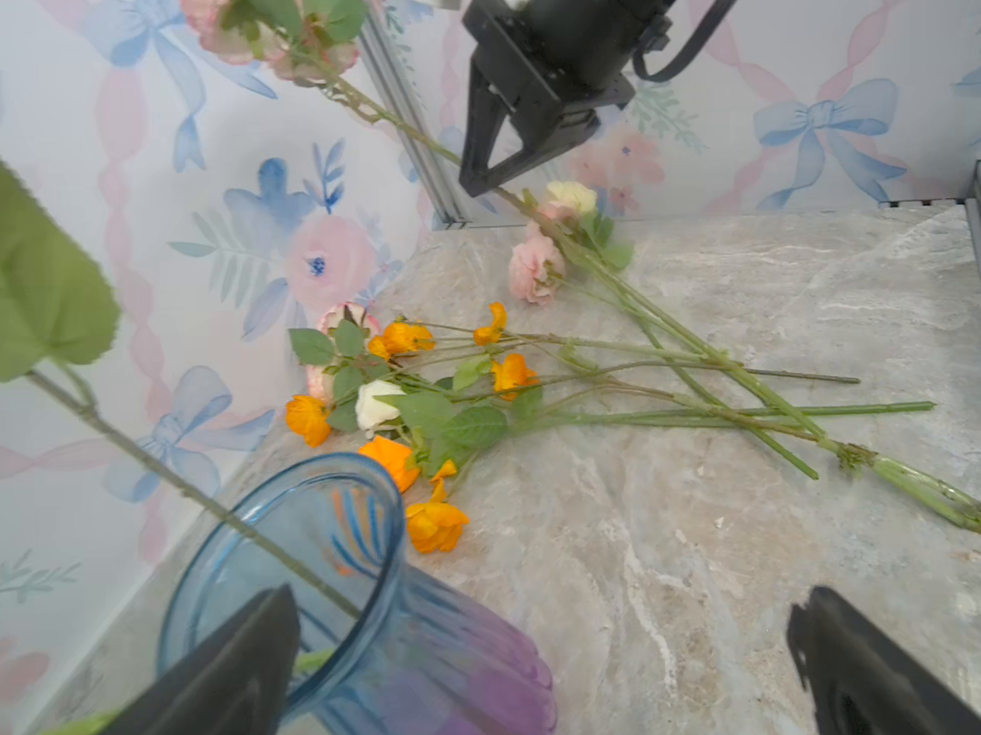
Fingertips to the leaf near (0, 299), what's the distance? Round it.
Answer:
26 centimetres
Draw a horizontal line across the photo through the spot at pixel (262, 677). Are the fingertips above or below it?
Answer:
above
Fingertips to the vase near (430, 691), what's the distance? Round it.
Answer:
19 centimetres
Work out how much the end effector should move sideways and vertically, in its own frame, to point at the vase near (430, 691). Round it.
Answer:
left: 5 centimetres; down: 16 centimetres
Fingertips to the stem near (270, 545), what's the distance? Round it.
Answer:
19 centimetres
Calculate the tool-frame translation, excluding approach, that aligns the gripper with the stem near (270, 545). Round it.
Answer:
left: 12 centimetres; down: 10 centimetres
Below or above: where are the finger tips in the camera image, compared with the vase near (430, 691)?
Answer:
above
